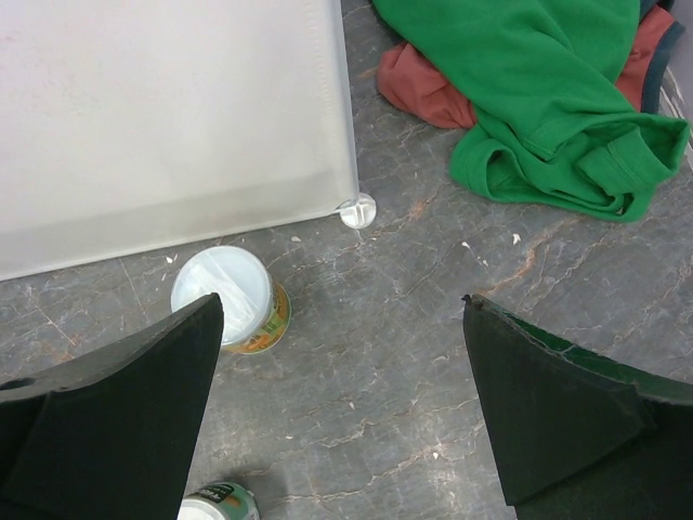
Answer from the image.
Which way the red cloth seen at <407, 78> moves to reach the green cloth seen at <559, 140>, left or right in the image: right.
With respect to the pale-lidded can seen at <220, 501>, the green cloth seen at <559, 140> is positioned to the right in the frame.
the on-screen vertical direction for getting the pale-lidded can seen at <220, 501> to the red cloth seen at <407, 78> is up
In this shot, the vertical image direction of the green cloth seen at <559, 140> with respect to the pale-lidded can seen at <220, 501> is up.
